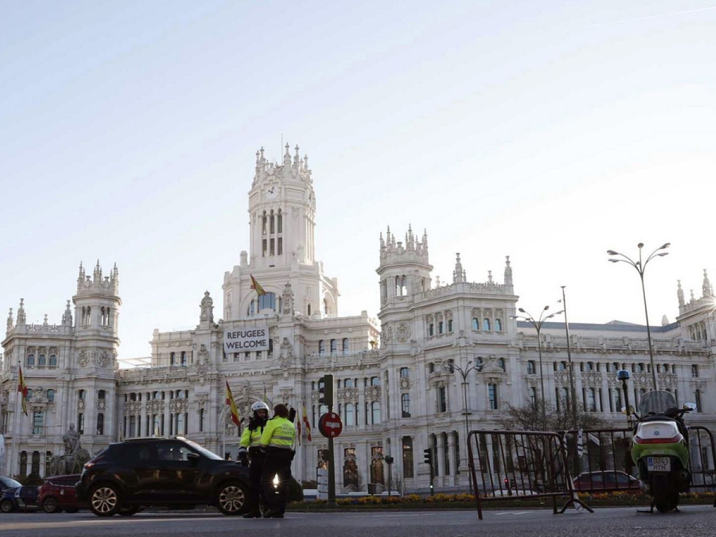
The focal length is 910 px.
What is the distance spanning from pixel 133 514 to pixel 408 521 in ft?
28.8

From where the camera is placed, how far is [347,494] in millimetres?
59464

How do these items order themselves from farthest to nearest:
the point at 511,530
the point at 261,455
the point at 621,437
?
1. the point at 621,437
2. the point at 261,455
3. the point at 511,530

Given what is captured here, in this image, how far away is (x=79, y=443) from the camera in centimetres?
7502

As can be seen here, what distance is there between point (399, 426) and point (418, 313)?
9829 mm

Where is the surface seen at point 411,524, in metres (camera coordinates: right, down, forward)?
(0.74, 3.48, 12.36)

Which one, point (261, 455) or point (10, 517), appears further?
point (10, 517)

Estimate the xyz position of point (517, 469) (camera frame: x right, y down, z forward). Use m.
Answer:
(3.35, 4.22, 19.00)

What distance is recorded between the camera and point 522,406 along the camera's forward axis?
7445 cm

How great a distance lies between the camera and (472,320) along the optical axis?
75.8 meters

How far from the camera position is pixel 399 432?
77.2 meters

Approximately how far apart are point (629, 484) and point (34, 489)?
26677 millimetres

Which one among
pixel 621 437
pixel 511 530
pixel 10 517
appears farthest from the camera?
pixel 621 437

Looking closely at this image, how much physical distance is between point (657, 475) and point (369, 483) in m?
65.3

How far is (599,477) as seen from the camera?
37.1 m

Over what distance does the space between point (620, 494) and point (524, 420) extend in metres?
39.4

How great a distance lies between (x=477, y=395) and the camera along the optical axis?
73.4 m

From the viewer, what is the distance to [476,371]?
73.8 meters

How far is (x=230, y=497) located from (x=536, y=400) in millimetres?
53170

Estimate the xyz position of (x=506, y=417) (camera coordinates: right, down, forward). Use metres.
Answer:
(11.98, 11.99, 72.87)

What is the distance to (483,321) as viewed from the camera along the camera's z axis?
7612cm

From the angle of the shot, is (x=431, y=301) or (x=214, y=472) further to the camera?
(x=431, y=301)

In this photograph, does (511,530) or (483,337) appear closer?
(511,530)
